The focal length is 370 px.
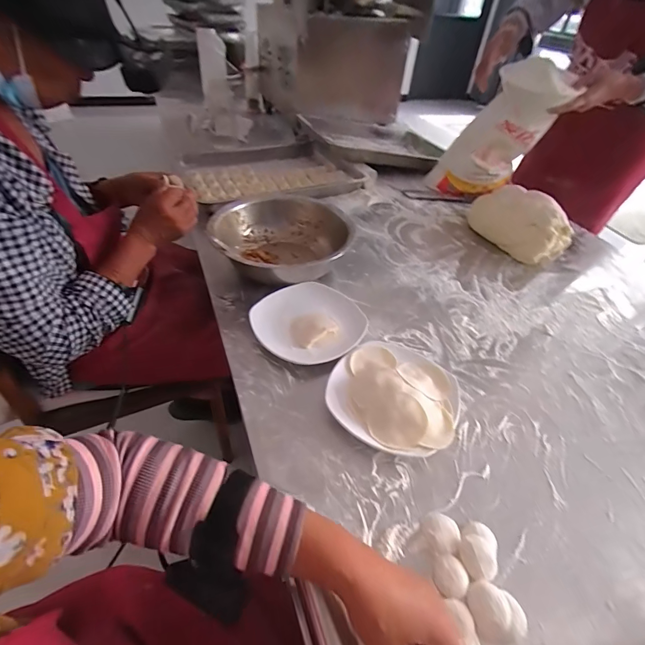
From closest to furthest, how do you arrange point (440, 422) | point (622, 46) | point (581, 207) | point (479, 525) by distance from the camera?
point (479, 525)
point (440, 422)
point (622, 46)
point (581, 207)

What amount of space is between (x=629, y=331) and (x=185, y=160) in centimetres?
113.1

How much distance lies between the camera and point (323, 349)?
0.59 m

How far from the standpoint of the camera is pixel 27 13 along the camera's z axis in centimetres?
37.5

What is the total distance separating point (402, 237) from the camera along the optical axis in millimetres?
883

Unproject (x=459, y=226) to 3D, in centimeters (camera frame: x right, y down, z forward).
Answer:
(34.7, -24.5, 94.0)

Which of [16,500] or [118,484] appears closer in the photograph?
[16,500]

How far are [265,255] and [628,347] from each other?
699 mm

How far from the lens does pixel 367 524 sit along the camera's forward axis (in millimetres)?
417

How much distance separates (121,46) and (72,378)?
50.7 cm

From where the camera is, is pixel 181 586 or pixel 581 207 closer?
pixel 181 586

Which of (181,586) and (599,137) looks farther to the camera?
(599,137)

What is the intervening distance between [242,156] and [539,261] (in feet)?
2.78

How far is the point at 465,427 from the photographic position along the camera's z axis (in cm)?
51.3

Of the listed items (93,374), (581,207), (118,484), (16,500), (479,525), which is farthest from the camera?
(581,207)

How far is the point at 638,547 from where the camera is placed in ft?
1.37

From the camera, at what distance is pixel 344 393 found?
0.53 meters

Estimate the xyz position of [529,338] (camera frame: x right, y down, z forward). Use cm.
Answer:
(36.8, 2.8, 65.7)

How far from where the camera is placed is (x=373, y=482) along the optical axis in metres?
0.45

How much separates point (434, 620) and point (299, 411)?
0.28 m

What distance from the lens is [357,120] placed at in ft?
4.39

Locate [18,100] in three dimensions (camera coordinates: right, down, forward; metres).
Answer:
(-0.389, -0.285, 0.474)

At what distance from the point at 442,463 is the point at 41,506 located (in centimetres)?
41.3
